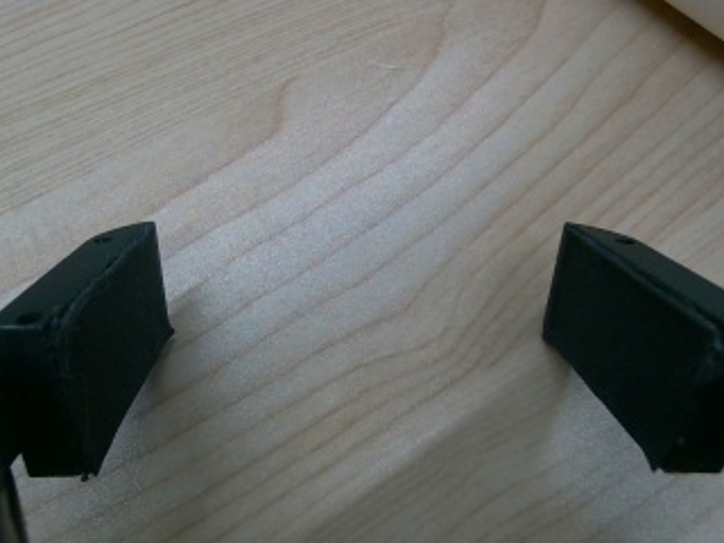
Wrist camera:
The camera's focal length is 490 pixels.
The depth of the spot at (564,433) is 0.11 metres.
The image puts the spot at (607,225) at a depth of 0.13 metres.
Weighing the spot at (675,322) against the spot at (519,236) for camera distance, the nearer is the spot at (675,322).
Of the spot at (315,446) and the spot at (462,218), the one sitting further away is the spot at (462,218).
The estimated distance from the spot at (519,236) to the spot at (315,446) is 0.07 metres.
Along the camera's viewing axis, the spot at (286,37) is 0.14 metres out.
